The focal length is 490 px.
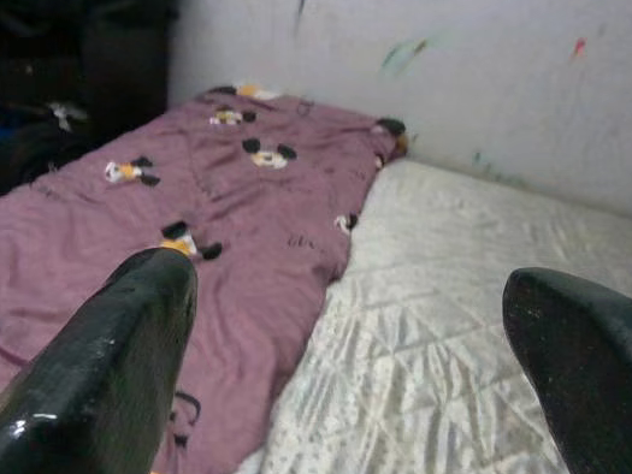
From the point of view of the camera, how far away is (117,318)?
0.227 ft

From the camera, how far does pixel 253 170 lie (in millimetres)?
1103

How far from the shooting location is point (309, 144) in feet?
4.211

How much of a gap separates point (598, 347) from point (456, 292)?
0.813m

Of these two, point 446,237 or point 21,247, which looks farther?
point 446,237

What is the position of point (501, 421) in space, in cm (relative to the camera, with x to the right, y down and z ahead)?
(23.4, 23.4, 61.0)

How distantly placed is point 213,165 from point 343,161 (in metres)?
0.332

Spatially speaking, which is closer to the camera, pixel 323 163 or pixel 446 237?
pixel 446 237

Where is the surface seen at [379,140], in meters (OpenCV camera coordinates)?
(0.175, -0.267, 1.351)

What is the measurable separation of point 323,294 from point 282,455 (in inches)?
11.54

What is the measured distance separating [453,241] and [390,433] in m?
0.546

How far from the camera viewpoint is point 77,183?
95.4cm

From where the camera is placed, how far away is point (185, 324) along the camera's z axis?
9.6 centimetres

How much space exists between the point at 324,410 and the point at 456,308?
0.336 meters

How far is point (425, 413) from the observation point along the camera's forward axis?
0.603 m

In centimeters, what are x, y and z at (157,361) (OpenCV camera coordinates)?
(-2.5, 2.0, 7.8)

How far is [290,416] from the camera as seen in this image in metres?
0.564

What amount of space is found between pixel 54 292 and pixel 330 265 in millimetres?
408

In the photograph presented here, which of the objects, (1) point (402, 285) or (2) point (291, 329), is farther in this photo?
(1) point (402, 285)

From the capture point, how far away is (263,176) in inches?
42.76

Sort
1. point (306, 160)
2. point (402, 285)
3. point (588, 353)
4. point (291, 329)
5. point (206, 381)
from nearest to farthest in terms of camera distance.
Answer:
point (588, 353)
point (206, 381)
point (291, 329)
point (402, 285)
point (306, 160)

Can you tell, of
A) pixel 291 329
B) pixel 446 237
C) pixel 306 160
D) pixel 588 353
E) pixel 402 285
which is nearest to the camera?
pixel 588 353

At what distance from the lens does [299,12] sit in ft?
4.516
